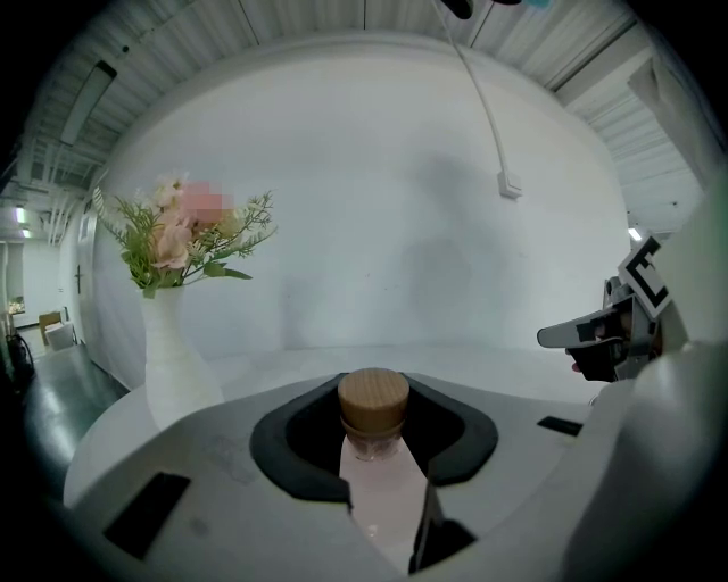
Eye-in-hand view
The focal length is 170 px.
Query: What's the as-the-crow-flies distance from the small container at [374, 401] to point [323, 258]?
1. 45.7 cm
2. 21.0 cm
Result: 1
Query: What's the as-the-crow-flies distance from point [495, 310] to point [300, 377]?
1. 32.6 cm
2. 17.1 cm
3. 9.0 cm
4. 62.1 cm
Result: 4
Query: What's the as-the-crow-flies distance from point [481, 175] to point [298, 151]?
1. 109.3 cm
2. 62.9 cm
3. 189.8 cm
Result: 2
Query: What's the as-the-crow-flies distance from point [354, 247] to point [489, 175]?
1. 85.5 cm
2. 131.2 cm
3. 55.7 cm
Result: 3
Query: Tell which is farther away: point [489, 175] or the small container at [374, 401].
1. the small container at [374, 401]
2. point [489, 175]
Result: 2
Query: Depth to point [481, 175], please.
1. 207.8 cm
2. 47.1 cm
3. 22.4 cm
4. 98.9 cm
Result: 2
